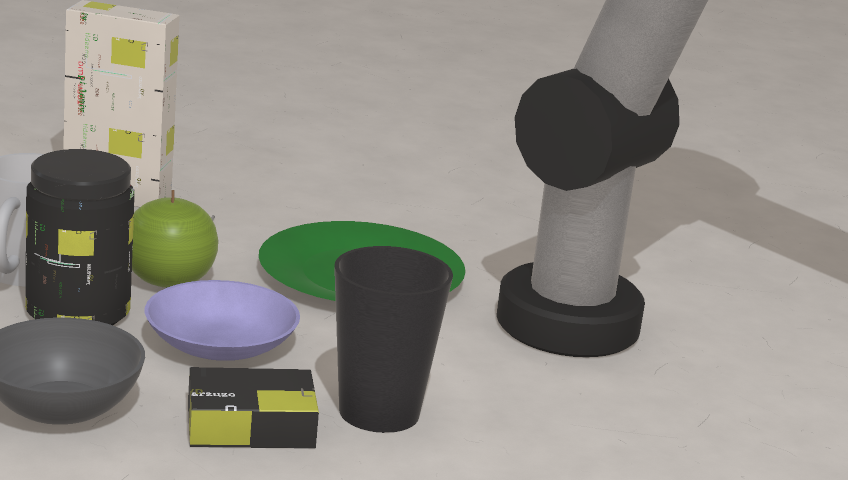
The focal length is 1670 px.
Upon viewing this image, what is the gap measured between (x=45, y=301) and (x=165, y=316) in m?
0.091

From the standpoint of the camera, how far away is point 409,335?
44.97 inches

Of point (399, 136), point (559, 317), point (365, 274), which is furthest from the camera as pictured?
point (399, 136)

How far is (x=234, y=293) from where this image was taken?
1321mm

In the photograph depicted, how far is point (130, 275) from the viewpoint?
1.290 metres

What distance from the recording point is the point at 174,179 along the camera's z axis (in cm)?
158.9

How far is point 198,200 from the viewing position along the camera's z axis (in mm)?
1546

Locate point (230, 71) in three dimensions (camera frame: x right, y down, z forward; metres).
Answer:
(-0.222, -0.194, 1.919)

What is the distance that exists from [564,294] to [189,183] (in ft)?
1.419

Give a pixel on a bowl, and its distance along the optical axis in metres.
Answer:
(222, 318), 1.310 metres

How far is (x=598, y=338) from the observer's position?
1314 millimetres

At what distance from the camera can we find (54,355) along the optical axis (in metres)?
1.197

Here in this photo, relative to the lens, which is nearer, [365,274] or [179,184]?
[365,274]

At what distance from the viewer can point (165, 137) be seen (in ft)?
4.916

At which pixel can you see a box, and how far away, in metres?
(123, 89), 1.476 metres

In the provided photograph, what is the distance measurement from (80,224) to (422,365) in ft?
0.919

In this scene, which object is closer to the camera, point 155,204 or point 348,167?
point 155,204

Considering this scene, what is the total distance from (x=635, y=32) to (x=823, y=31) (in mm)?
1226

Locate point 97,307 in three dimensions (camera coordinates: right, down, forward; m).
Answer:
(-0.247, 0.051, 1.266)
